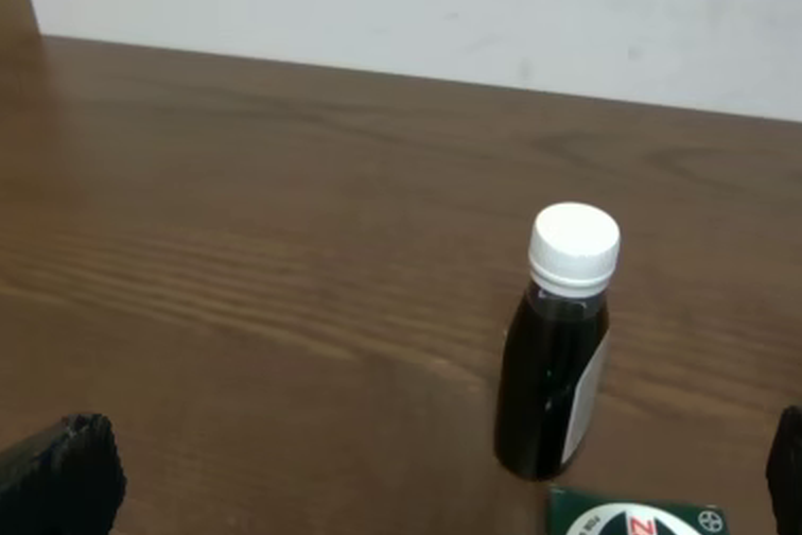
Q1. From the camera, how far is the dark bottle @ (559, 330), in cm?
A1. 24 cm.

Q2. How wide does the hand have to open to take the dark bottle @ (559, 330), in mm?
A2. 35 mm.

